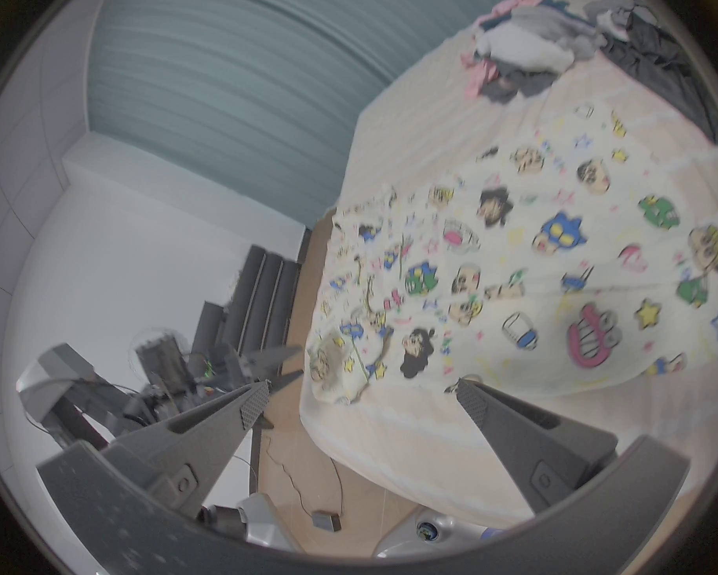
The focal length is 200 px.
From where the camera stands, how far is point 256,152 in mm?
1374

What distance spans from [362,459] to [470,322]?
0.24 meters

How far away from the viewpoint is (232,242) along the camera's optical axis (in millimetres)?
1679

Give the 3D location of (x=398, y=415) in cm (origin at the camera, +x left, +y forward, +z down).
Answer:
(-4.8, 22.2, 15.5)

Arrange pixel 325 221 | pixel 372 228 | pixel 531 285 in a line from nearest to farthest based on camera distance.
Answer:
pixel 531 285
pixel 372 228
pixel 325 221

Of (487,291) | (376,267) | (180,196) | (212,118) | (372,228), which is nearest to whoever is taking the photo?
(487,291)

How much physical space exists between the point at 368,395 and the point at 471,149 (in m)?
0.42

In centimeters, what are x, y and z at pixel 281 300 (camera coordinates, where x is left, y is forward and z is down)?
(70.9, 180.5, 11.9)

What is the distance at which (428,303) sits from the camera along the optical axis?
0.25 meters

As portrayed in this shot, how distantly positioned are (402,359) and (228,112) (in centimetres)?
186.7

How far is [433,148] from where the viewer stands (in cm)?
35.8

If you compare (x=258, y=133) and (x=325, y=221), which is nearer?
(x=258, y=133)

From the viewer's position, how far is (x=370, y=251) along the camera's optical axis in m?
0.38

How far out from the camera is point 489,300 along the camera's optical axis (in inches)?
7.46

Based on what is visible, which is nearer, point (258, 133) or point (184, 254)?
point (258, 133)

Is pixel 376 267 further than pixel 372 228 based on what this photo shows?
No

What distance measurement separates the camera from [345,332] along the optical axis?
34.6cm

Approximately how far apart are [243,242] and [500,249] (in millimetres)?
2029

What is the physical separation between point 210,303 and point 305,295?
0.80 meters

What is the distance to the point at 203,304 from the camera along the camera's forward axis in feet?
4.67

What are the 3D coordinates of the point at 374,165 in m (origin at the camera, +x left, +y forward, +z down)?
(-0.047, 0.554, -0.366)

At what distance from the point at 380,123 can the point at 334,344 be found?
803mm

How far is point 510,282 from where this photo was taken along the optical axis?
178mm
